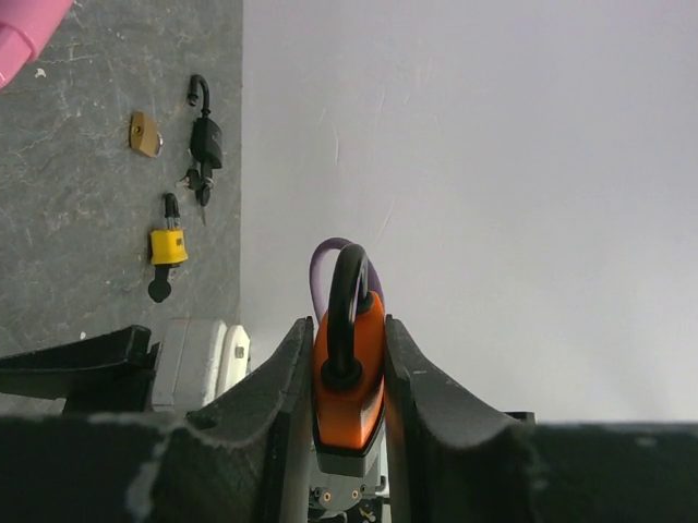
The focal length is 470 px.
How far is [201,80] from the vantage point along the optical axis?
23.86 inches

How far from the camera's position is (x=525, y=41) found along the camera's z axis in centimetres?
81.9

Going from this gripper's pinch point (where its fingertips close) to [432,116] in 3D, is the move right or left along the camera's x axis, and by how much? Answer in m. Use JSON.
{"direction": "right", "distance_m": 0.149}

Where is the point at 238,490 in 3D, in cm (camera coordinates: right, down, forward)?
(-1.0, 2.2, 4.4)

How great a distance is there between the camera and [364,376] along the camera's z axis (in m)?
0.120

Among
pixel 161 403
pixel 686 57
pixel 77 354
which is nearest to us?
pixel 161 403

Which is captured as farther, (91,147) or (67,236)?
(91,147)

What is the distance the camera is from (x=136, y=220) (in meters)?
0.475

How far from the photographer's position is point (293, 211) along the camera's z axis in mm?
881

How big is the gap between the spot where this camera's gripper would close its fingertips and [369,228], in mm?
738

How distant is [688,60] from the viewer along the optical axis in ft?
2.648

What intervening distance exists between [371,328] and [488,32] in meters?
0.846

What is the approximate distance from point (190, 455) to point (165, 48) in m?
0.575

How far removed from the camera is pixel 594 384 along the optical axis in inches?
35.71

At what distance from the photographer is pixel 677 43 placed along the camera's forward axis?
31.64 inches

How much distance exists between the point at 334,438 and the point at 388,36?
2.738 feet

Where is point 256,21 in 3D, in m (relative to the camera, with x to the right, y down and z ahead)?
(-0.163, -0.424, 0.833)

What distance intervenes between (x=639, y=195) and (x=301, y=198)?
2.027 feet

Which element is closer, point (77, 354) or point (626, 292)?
point (77, 354)

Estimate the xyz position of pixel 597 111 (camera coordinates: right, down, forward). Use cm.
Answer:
(44.1, -26.7, 82.9)

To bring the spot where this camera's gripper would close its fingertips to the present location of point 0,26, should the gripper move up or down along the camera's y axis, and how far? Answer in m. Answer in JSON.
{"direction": "up", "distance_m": 0.153}

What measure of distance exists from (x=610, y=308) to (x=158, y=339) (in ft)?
2.590

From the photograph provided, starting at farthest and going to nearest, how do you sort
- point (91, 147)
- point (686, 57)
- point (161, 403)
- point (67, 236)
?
point (686, 57) → point (91, 147) → point (67, 236) → point (161, 403)

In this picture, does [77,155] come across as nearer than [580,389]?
Yes

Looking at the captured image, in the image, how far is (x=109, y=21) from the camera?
16.17 inches

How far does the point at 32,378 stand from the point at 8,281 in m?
0.105

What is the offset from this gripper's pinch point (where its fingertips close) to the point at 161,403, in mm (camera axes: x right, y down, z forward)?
(-79, 41, 50)
